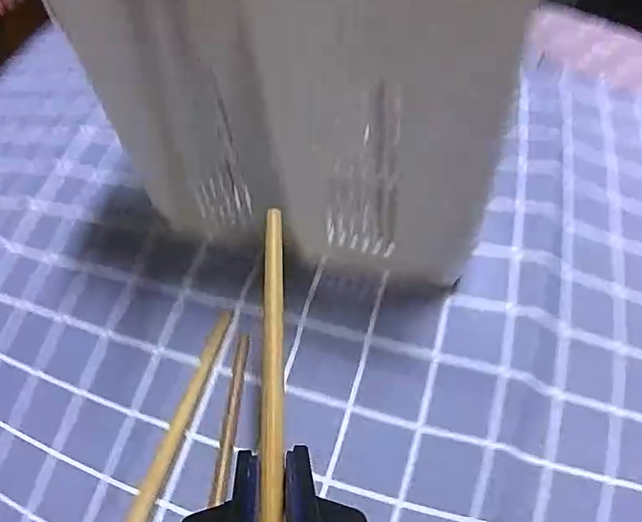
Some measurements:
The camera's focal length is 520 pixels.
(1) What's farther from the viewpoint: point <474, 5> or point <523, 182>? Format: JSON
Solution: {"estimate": "point <523, 182>"}
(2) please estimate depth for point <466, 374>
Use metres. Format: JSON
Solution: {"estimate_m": 0.184}
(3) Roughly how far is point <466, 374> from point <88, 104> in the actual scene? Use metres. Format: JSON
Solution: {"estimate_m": 0.275}
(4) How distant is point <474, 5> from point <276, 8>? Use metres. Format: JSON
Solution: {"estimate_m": 0.047}
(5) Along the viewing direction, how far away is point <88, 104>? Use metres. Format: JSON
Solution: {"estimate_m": 0.303}
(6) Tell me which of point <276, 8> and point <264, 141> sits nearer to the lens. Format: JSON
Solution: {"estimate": "point <276, 8>"}
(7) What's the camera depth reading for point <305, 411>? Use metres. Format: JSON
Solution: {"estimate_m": 0.180}
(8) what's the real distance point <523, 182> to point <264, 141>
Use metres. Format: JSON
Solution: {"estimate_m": 0.136}
